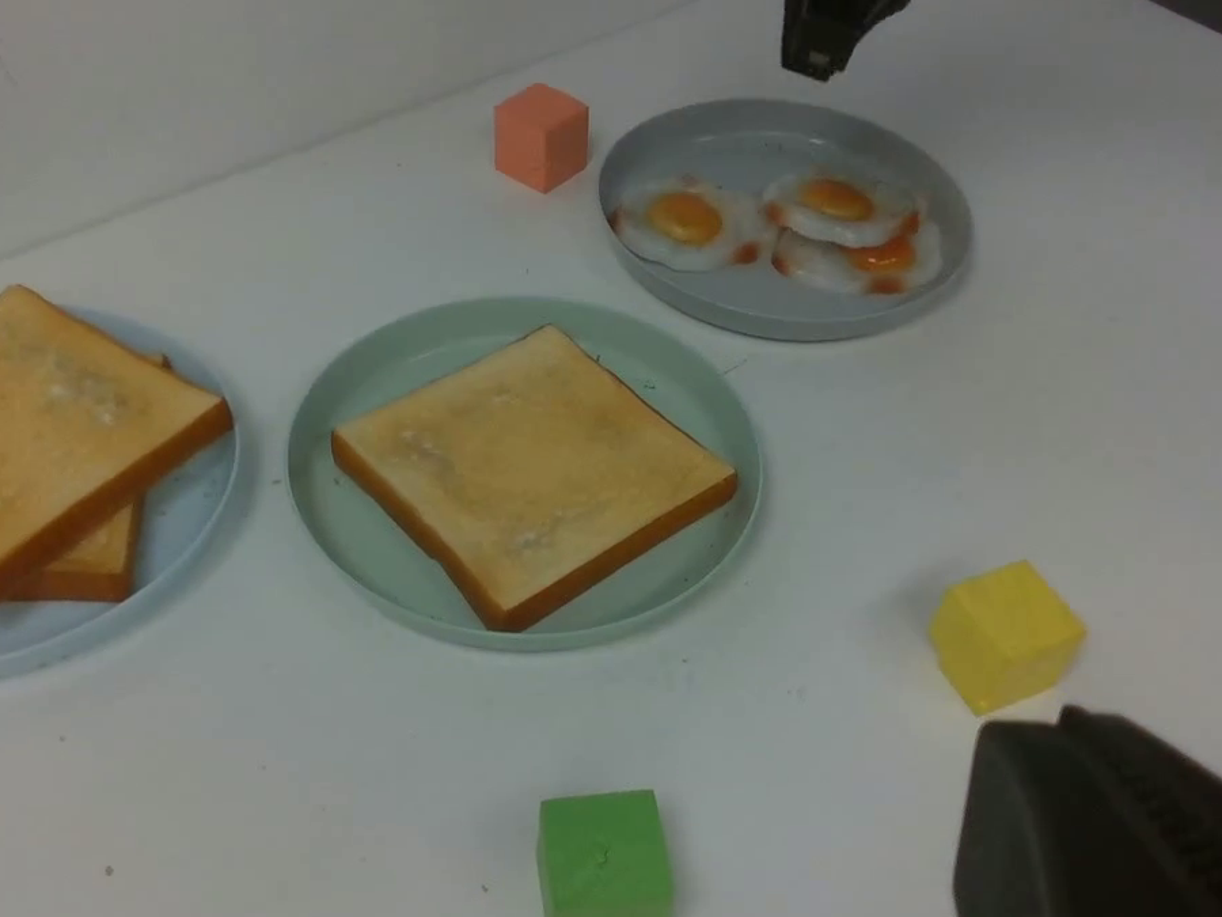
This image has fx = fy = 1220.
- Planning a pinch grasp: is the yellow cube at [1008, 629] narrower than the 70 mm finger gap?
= yes
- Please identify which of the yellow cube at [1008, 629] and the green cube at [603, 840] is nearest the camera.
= green cube
